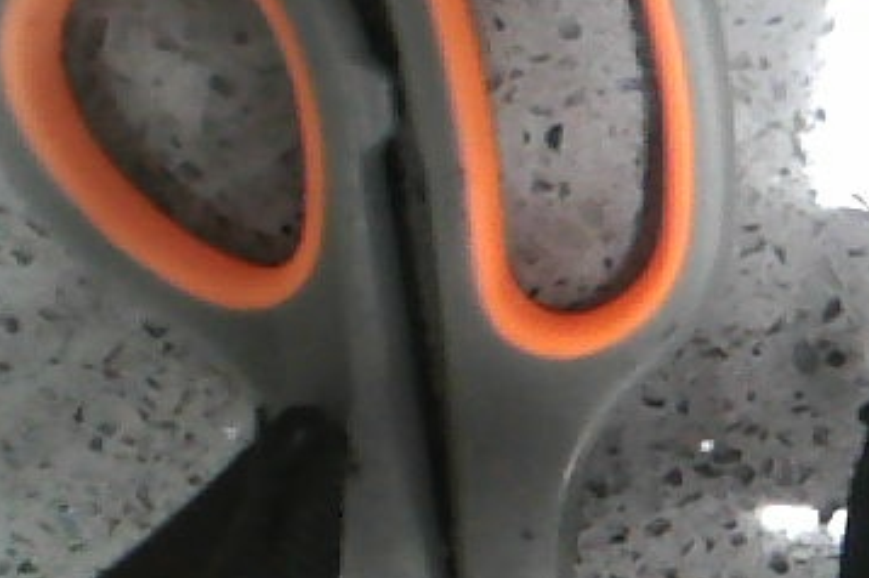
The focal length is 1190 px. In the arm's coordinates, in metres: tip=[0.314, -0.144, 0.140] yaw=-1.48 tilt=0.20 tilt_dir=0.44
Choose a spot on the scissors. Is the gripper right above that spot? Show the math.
Scissors: pixel (394, 333)
Spot straight below the gripper: (600, 448)
Offset right in the picture ≈ -0.022 m
Offset up in the picture ≈ 0.011 m
Picture right, in the arm's axes = (cos(yaw), sin(yaw)) = (cos(-1.48), sin(-1.48)) = (0.091, -0.996)
Picture up, in the arm's axes = (-sin(yaw), cos(yaw)) = (0.996, 0.091)
Move = offset right × picture right + offset up × picture up = -0.022 × (0.091, -0.996) + 0.011 × (0.996, 0.091) = (0.009, 0.023) m
New position = tip + move = (0.314, -0.144) + (0.009, 0.023) = (0.323, -0.121) m
Distance to move = √(0.009² + 0.023²) = 0.025 m
Lined up (within 0.02 m)? 0.025 ≥ 0.02, so no
